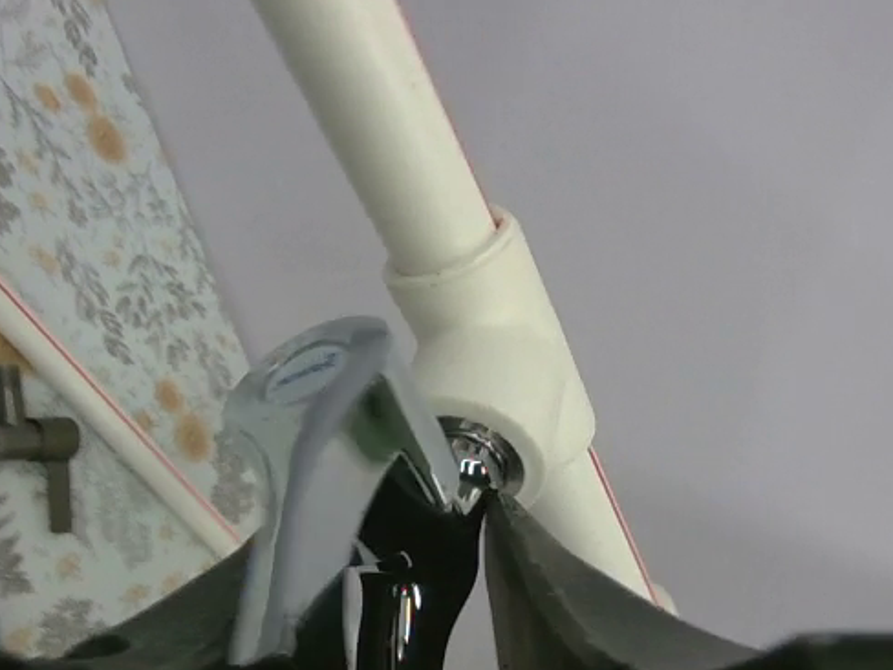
Camera view: the dark grey faucet seen at x=10, y=436 left or right of the gripper? Answer in JSON. -> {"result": "left"}
Looking down the gripper's axis, how far ahead of the tips is the dark grey faucet seen at x=10, y=436, in inches? Answer in JSON. -> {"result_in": 7.7}
3 in forward along the gripper axis — would that still leave it short of the white pipe seen at x=344, y=39? Answer in JSON. -> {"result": false}
Lateral offset, tool tip to the white pipe seen at x=344, y=39, in inches? Answer in JSON. Use signs: + is right. -> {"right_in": -0.4}
